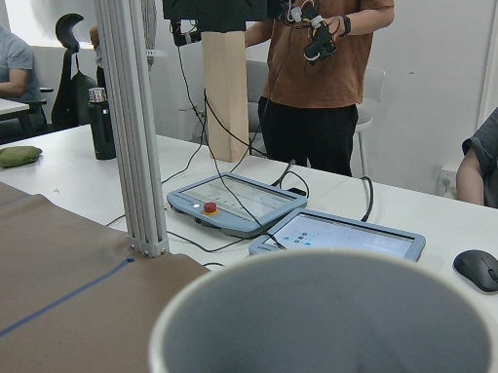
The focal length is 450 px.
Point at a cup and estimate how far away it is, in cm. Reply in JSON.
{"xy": [313, 330], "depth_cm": 16.1}
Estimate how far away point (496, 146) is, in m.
1.36
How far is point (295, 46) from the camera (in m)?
1.58
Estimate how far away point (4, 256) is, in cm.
72.1
